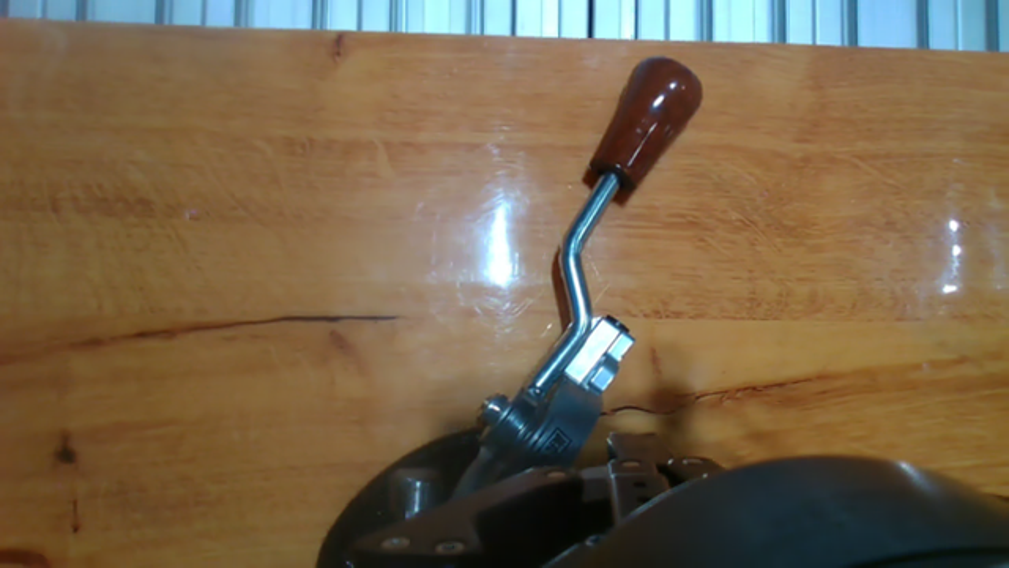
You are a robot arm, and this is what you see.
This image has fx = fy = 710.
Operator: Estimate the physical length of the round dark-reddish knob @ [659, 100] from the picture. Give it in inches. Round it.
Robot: Roughly 3 inches at its longest.
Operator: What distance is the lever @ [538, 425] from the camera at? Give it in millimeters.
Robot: The depth is 327 millimeters.
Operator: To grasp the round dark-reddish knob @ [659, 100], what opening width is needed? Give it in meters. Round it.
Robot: 0.04 meters or so.
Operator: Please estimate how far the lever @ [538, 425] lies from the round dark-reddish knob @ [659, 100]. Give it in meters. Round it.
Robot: roughly 0.18 meters
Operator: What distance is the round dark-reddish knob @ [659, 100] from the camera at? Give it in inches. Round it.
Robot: The round dark-reddish knob @ [659, 100] sits about 15 inches away.
